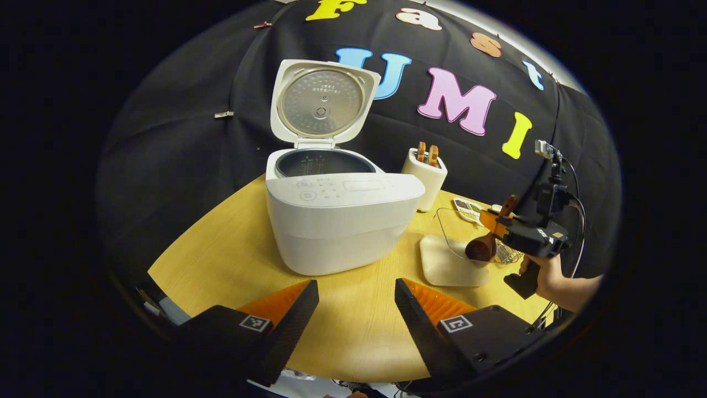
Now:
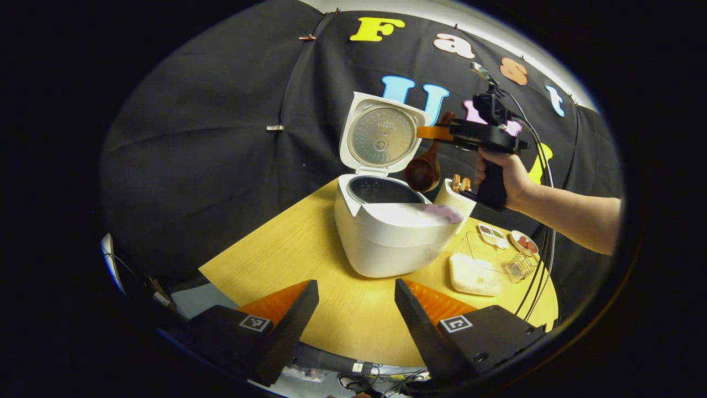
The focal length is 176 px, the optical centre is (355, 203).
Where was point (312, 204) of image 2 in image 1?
[253, 190]
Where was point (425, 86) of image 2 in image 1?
[384, 55]
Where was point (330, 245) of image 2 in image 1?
[265, 237]
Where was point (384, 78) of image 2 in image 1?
[338, 51]
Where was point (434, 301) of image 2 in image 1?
on the gripper
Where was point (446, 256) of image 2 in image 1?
[415, 239]
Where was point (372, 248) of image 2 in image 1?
[291, 239]
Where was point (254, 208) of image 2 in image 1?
[212, 201]
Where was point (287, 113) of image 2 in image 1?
[236, 98]
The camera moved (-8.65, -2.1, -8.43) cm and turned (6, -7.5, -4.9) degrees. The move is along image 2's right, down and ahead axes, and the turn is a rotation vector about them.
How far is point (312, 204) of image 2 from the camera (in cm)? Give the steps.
Match in image 1: (253, 190)
Lens distortion: too large to triangulate
Estimated depth: about 60.5 cm
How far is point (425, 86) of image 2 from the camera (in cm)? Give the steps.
Match in image 1: (384, 55)
Lens distortion: too large to triangulate
Estimated depth: about 62.2 cm
